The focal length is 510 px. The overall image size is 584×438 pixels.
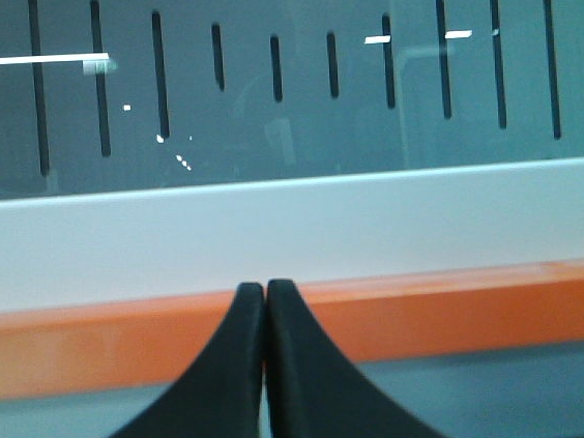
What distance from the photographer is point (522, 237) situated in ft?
0.724

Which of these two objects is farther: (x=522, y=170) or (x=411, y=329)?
(x=522, y=170)

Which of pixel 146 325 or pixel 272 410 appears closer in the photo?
pixel 272 410

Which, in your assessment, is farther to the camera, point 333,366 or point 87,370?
point 87,370

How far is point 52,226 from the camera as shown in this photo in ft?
0.639

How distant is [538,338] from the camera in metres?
0.196

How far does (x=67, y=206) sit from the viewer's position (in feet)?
0.639

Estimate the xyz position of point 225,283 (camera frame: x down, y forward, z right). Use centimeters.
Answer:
(2.6, 20.3, -2.7)

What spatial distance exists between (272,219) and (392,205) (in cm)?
5.0

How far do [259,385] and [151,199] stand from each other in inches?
5.10

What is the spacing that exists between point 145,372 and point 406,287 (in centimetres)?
9.8

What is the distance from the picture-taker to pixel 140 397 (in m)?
0.183

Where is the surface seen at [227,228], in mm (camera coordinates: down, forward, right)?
(4, 203, -26)

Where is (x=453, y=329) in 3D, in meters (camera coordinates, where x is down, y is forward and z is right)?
(0.040, 0.191, 0.058)

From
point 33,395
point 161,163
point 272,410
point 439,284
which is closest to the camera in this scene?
point 272,410

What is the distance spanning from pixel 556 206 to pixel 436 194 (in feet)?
0.172

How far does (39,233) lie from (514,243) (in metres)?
0.192

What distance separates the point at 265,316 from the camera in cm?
10.1

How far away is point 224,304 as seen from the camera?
182 millimetres

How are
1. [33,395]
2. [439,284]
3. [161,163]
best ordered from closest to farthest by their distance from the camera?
[33,395], [439,284], [161,163]

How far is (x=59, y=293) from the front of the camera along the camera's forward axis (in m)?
0.197

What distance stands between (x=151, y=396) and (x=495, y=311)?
4.91 inches

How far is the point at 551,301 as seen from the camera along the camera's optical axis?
196mm
